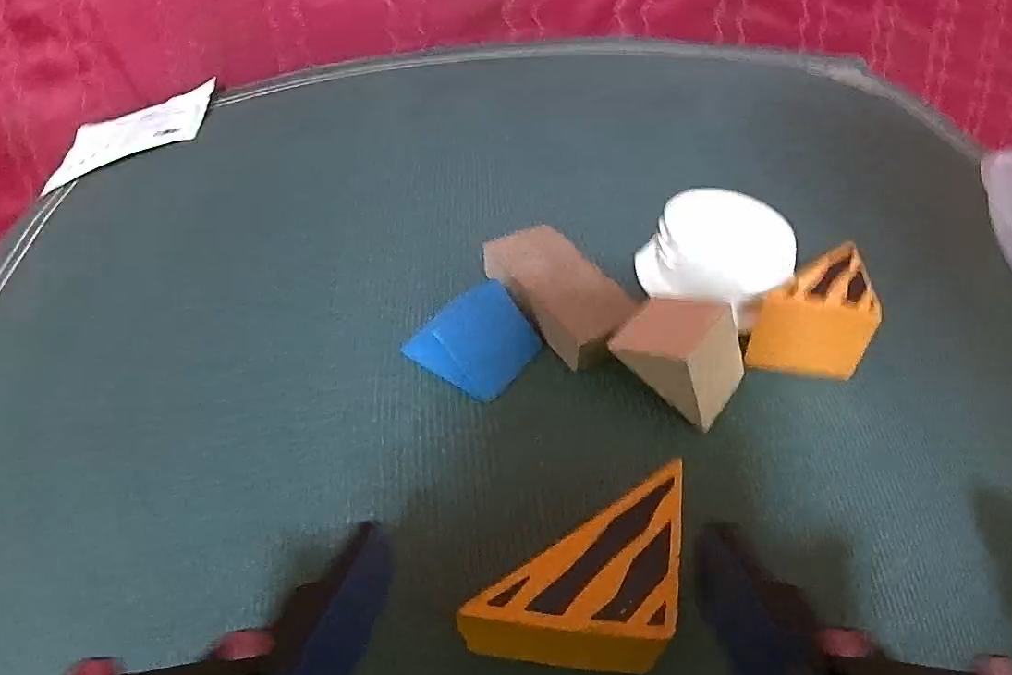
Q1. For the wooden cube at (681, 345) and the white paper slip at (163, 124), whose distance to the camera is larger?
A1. the white paper slip

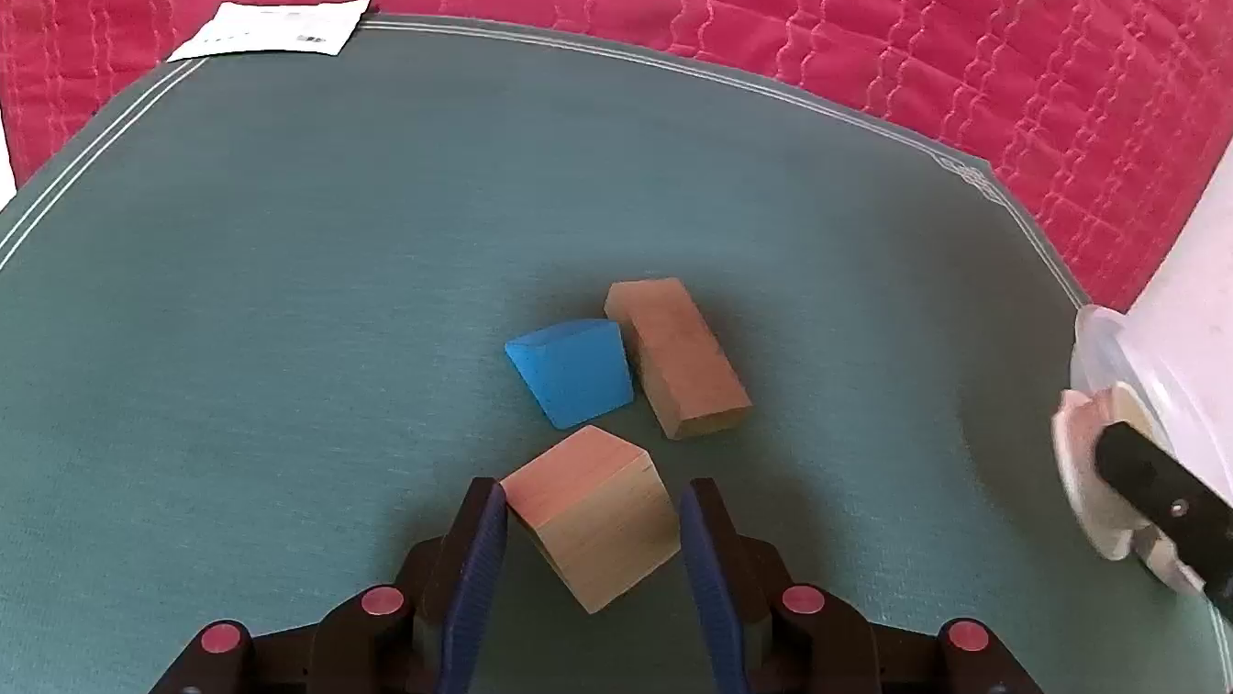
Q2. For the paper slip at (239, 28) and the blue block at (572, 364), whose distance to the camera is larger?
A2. the paper slip

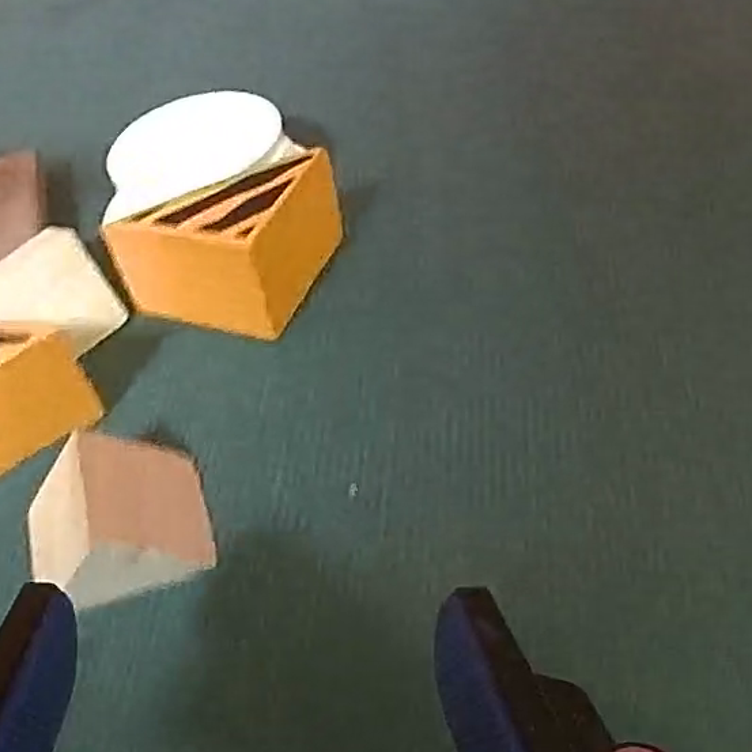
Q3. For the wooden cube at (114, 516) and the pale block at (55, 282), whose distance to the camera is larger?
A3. the pale block

